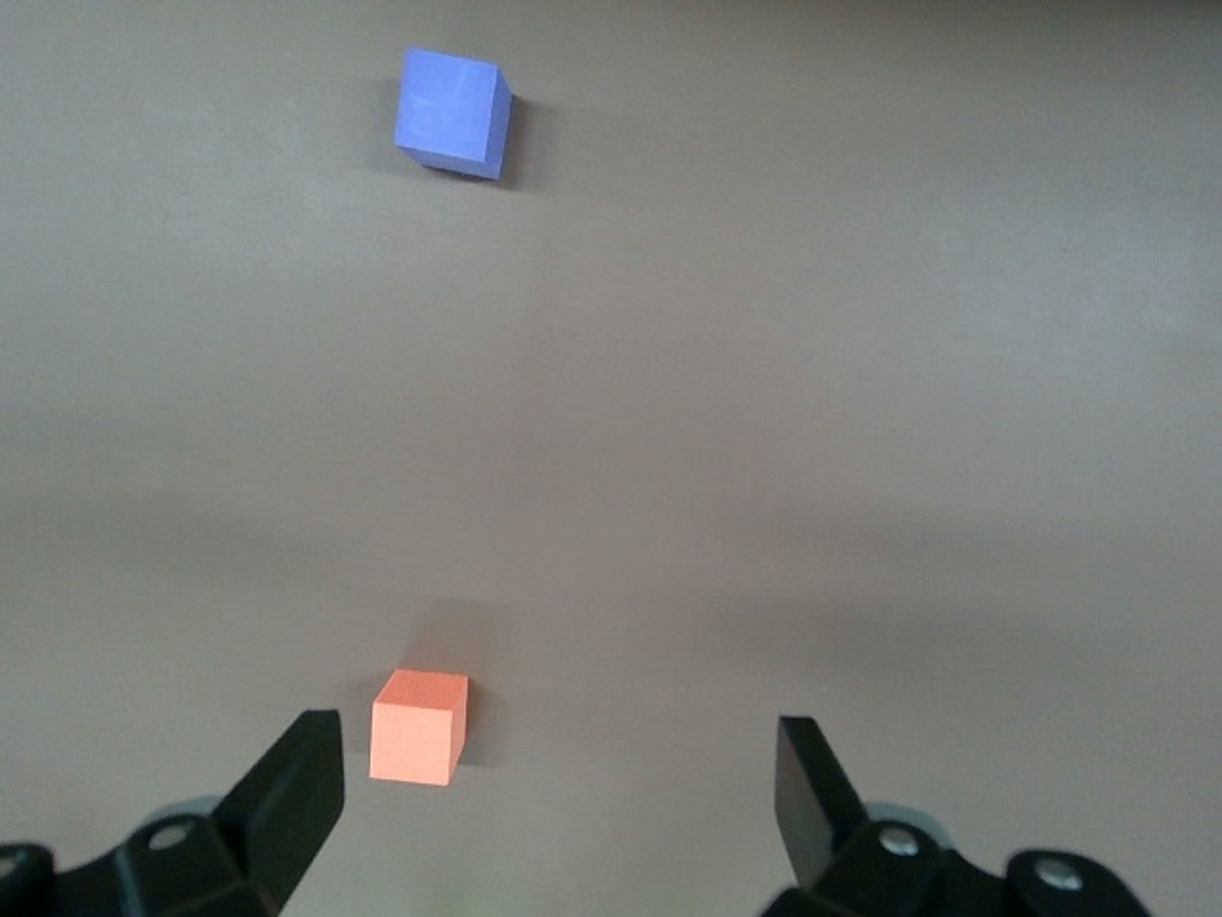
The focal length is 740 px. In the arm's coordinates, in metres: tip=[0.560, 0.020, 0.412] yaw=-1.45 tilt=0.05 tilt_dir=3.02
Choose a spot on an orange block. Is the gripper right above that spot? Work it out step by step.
Orange block: pixel (421, 725)
Where the gripper would land: (602, 453)
Error right in the image ≈ -0.139 m
Error up in the image ≈ -0.197 m
Image right, in the arm's axes = (cos(yaw), sin(yaw)) = (cos(-1.45), sin(-1.45)) = (0.121, -0.993)
Image up, in the arm's axes = (-sin(yaw), cos(yaw)) = (0.993, 0.121)
Move = error right · image right + error up · image up = -0.139 · (0.121, -0.993) + (-0.197) · (0.993, 0.121) = (-0.212, 0.114) m
Target = tip + move = (0.560, 0.020) + (-0.212, 0.114) = (0.348, 0.134) m
Length of the move = √((-0.212)² + 0.114²) = 0.241 m
Lined up (within 0.02 m)? 0.241 ≥ 0.02, so no
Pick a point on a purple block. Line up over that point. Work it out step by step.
Purple block: pixel (453, 109)
Where the gripper would land: (602, 453)
Error right in the image ≈ -0.091 m
Error up in the image ≈ 0.234 m
Image right, in the arm's axes = (cos(yaw), sin(yaw)) = (cos(-1.45), sin(-1.45)) = (0.121, -0.993)
Image up, in the arm's axes = (-sin(yaw), cos(yaw)) = (0.993, 0.121)
Move = error right · image right + error up · image up = -0.091 · (0.121, -0.993) + 0.234 · (0.993, 0.121) = (0.221, 0.119) m
Target = tip + move = (0.560, 0.020) + (0.221, 0.119) = (0.781, 0.139) m
Length of the move = √(0.221² + 0.119²) = 0.251 m
Already lined up (within 0.02 m)? 0.251 ≥ 0.02, so no
